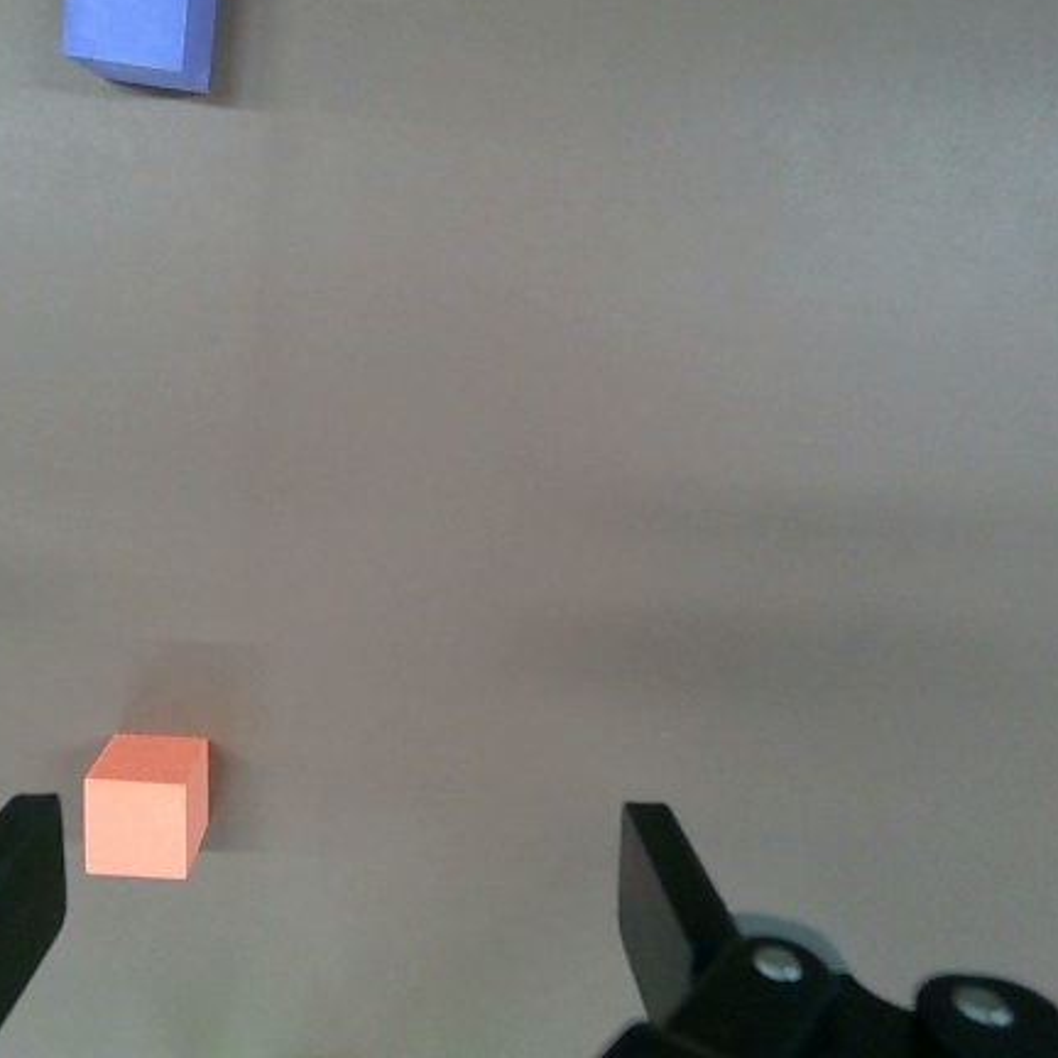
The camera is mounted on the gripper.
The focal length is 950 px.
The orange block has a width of 2.9 in.
